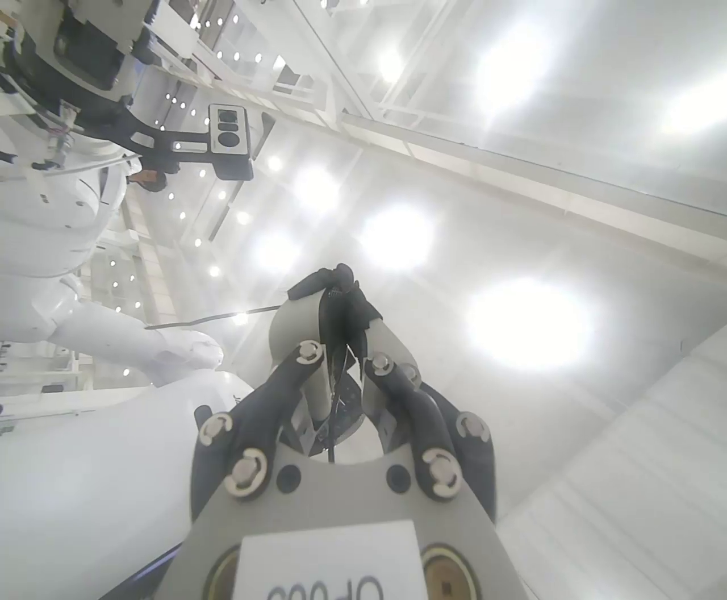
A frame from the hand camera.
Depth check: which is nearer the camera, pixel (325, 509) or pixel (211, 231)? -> Pixel (325, 509)
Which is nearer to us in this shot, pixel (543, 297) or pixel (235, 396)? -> Pixel (235, 396)
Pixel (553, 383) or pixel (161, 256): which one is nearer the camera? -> Pixel (553, 383)
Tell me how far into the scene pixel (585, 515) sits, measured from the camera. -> Approx. 3.37 m
